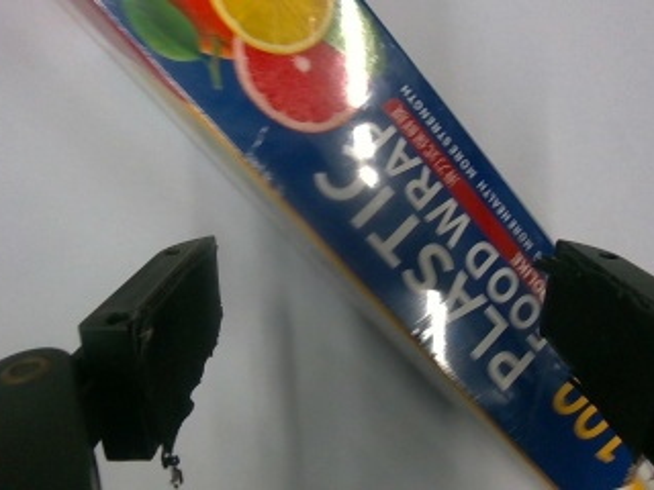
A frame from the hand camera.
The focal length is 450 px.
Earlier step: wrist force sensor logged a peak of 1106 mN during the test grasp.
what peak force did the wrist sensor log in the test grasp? 1106 mN
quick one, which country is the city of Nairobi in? Nairobi is in Kenya.
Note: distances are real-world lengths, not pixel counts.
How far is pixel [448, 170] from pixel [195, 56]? 2.8 in.
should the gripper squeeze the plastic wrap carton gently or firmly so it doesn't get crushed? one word Gently
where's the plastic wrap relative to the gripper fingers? It's lying diagonally on the white surface, running between the two black fingers and partly behind the right one.
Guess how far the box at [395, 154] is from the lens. 4.6 in.
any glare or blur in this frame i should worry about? Yes, there are bright glare spots on the glossy packaging and the image is a bit soft.
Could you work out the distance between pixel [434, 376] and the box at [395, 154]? 4.2 in.
